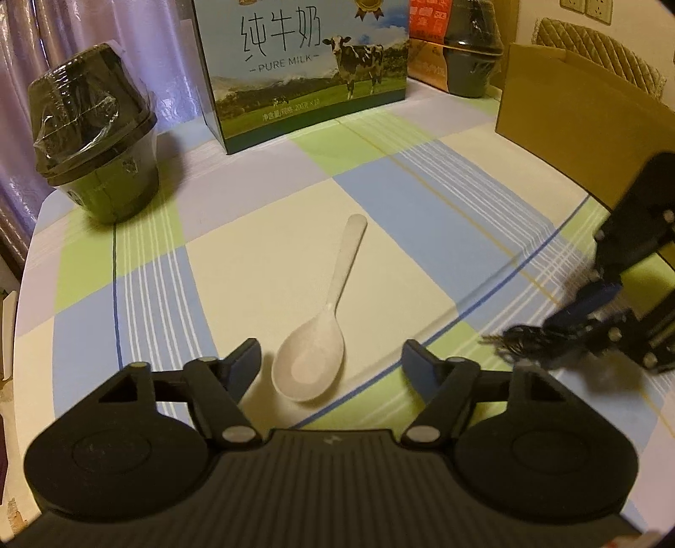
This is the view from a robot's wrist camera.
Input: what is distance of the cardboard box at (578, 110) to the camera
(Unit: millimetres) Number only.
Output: 225
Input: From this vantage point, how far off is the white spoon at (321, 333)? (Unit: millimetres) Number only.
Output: 181
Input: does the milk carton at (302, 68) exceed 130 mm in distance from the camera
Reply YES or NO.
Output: YES.
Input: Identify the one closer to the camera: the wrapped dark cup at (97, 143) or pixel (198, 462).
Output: pixel (198, 462)
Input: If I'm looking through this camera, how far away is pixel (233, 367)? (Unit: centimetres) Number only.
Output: 12
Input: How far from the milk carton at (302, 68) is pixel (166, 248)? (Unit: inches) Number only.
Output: 9
